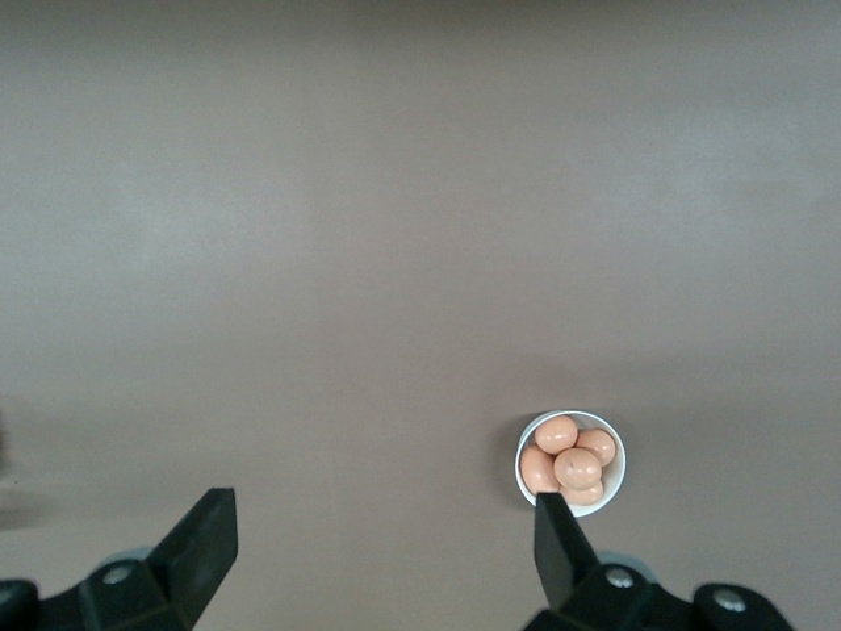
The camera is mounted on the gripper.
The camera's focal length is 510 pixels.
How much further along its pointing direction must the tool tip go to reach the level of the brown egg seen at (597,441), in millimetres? 366 mm ahead.
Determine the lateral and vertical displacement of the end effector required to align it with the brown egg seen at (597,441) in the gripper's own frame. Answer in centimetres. Aligning the claw with the brown egg seen at (597,441) in the gripper frame takes 20.0 cm right and 11.6 cm down.
